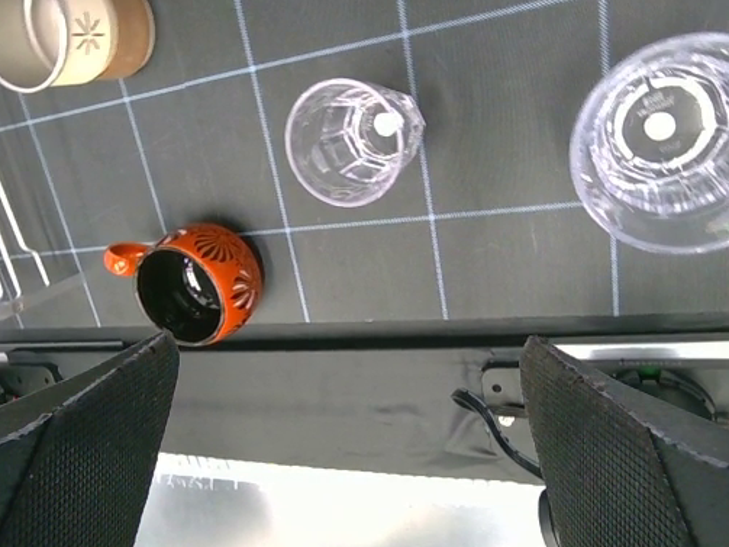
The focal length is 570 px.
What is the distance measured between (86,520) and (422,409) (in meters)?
0.327

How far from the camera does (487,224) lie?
34.7 cm

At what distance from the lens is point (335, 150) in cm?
33.2

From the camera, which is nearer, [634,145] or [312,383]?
[634,145]

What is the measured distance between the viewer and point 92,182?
1.467ft

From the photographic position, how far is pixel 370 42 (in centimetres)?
33.3

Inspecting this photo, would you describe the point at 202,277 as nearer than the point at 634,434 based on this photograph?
No

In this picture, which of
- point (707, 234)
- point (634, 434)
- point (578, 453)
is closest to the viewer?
point (634, 434)

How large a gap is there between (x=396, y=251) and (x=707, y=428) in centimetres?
29.3

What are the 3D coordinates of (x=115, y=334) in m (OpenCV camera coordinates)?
(-0.224, 0.055, 0.506)

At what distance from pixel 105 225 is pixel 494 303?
315 millimetres

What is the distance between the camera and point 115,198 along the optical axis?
444mm

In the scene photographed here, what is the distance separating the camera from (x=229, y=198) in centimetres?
40.6

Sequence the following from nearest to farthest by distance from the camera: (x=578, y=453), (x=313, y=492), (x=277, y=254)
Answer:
(x=578, y=453) → (x=277, y=254) → (x=313, y=492)

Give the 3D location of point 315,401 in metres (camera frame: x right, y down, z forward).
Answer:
(-0.038, 0.099, 0.439)

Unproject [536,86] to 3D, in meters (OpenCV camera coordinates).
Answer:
(0.094, -0.102, 0.310)

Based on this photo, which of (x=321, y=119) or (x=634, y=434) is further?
(x=321, y=119)

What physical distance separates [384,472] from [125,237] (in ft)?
0.912

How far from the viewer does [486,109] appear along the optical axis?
324 millimetres

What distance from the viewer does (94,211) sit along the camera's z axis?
1.498ft

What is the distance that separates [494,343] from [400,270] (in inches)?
3.07

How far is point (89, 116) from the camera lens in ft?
1.396

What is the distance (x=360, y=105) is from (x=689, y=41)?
17.7 centimetres
